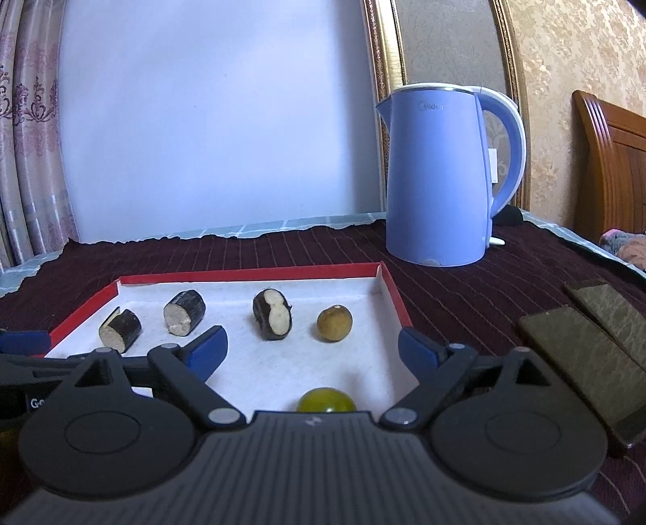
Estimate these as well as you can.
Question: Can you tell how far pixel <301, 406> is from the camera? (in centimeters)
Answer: 14.8 centimeters

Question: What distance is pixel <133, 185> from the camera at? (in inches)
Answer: 34.8 inches

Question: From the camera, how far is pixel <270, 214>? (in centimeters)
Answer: 87.3 centimeters

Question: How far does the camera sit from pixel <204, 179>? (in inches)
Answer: 33.6 inches

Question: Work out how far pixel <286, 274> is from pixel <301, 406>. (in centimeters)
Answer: 17.0 centimeters

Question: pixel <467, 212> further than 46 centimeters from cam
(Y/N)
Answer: N

